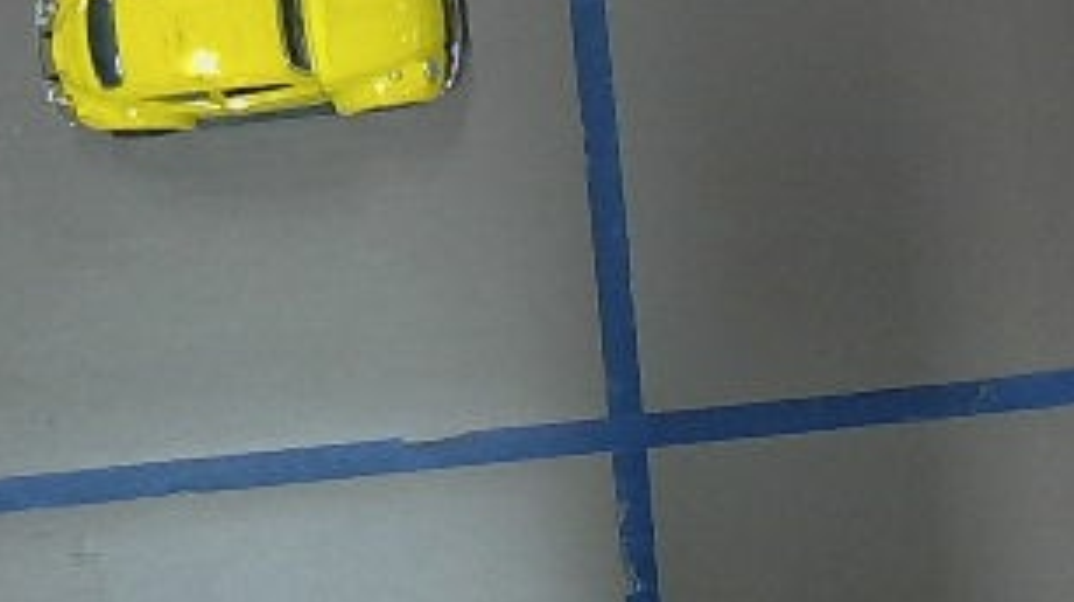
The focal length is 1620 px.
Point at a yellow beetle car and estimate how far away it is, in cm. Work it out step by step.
Position in the image: (159, 40)
Edge pixels: (39, 57), (463, 8)
Size in pixels = √((463 - 39)² + (57 - 8)²) = 427 px
True size ≈ 11.5 cm
Depth = focal length · true size / size in pixels = 1620 · 11.5 / 427 = 43.6 cm
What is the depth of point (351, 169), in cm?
45.6
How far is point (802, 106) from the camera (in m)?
0.453
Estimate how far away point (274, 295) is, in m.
0.460
